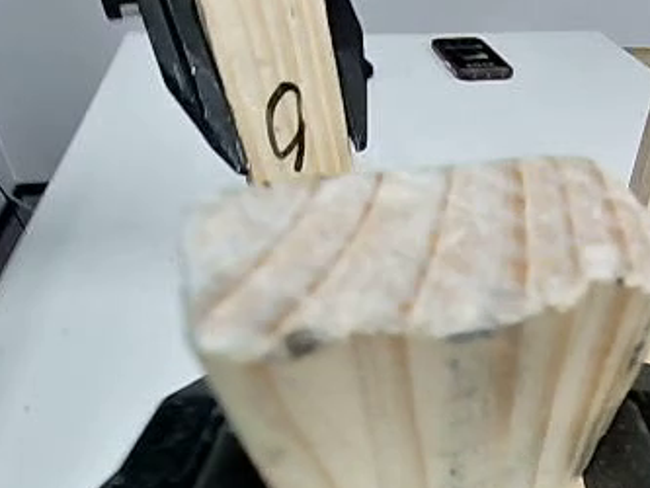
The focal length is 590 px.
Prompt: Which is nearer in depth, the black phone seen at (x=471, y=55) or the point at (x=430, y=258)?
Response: point at (x=430, y=258)

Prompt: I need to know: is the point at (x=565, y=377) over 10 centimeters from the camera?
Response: nope

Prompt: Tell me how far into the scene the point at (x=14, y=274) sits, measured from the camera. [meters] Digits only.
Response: 0.457

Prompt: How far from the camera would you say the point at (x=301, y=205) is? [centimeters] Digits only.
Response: 7.1

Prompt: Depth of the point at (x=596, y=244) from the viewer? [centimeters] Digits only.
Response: 6.0

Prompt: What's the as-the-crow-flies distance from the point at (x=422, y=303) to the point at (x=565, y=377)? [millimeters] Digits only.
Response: 20

